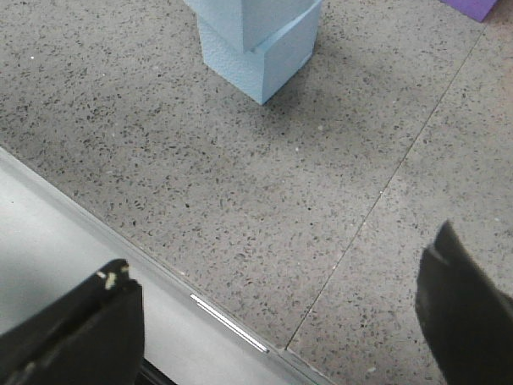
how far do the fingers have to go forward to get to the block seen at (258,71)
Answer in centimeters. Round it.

Around 18 cm forward.

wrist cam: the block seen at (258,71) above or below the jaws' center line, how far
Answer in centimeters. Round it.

Move 4 cm up.

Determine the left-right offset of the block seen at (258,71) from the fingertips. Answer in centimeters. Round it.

Roughly 1 cm left for the block seen at (258,71).

